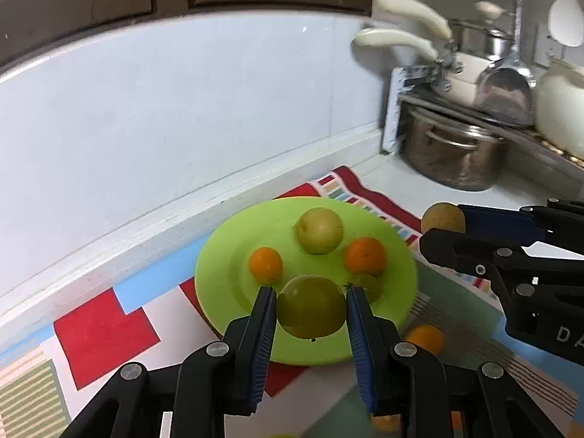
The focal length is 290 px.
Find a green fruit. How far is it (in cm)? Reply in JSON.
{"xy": [312, 312], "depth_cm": 10.9}
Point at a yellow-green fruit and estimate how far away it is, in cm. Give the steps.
Position in the image: (319, 230)
Opposite edges: (294, 231), (344, 231)
Apparent size = 344 - 294 = 50 px
Real size: about 5.1 cm
Distance from the camera = focal length * real size / apparent size = 290 * 5.1 / 50 = 29.6 cm
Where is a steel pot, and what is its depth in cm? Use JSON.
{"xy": [453, 154], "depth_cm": 41.1}
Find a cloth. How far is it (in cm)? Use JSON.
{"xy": [100, 335], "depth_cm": 21.4}
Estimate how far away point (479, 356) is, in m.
0.22
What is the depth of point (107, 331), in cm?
22.0
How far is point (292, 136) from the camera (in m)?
0.38
